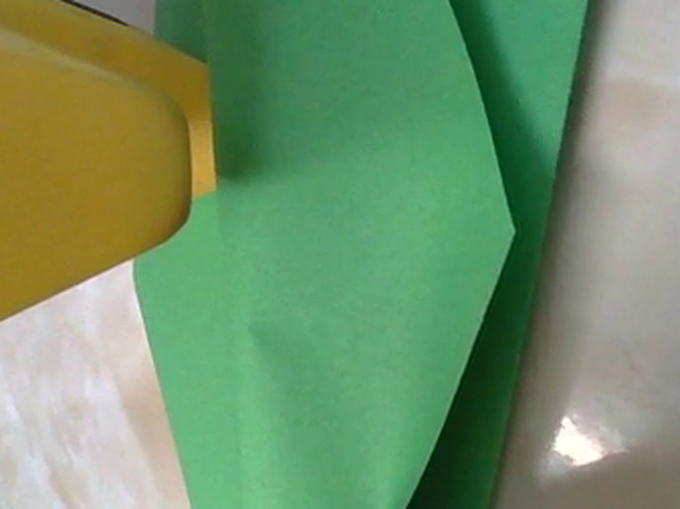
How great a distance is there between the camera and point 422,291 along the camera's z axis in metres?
0.092

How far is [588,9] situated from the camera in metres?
0.077

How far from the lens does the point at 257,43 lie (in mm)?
110

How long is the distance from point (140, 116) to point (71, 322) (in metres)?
0.124

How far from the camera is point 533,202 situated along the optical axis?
8.1 cm

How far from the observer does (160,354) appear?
150mm

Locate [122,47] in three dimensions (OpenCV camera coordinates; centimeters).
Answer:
(-3.2, -3.1, 12.1)

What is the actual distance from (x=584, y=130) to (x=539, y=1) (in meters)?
0.014

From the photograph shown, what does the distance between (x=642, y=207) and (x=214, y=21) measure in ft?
0.227

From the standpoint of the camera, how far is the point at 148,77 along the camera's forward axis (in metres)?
0.121

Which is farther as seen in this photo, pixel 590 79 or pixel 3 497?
pixel 3 497

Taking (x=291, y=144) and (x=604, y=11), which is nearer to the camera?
(x=604, y=11)

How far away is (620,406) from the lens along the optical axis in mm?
76

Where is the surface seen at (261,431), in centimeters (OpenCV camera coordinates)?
(-1.1, 2.5, 11.3)

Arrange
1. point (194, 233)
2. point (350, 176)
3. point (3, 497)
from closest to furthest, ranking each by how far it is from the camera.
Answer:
point (350, 176)
point (194, 233)
point (3, 497)

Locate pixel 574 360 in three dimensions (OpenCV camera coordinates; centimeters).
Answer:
(2.4, 1.1, 8.0)

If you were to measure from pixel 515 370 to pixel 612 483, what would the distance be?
0.050 feet

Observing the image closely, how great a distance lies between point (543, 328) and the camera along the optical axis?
0.271 feet

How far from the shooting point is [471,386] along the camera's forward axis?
0.090 meters

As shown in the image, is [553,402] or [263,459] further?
[263,459]

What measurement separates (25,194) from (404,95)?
4.2 cm

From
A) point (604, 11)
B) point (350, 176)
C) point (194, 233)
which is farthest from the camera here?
point (194, 233)
